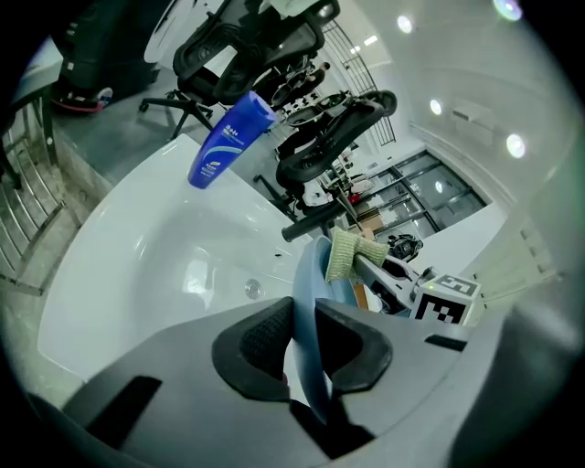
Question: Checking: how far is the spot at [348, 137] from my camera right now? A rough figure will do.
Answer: 57 centimetres

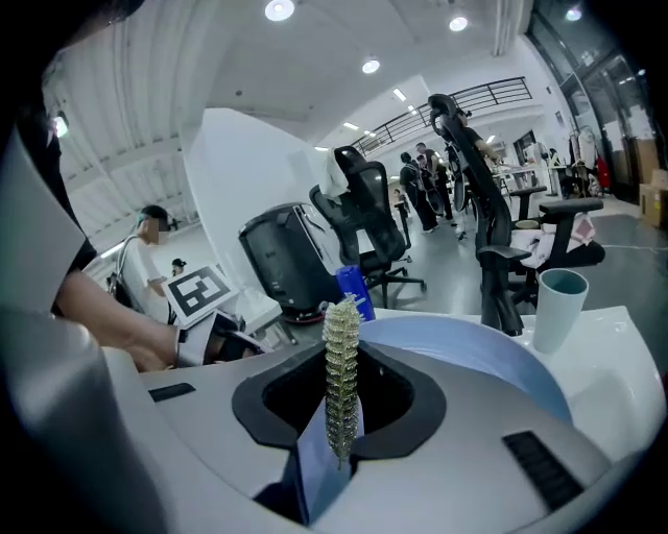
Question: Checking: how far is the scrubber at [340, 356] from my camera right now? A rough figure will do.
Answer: 8 centimetres

